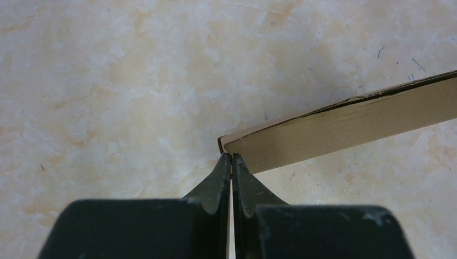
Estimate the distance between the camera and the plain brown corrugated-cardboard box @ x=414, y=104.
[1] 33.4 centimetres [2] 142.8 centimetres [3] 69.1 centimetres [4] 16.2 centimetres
4
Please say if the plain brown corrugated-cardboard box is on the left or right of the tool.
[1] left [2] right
2
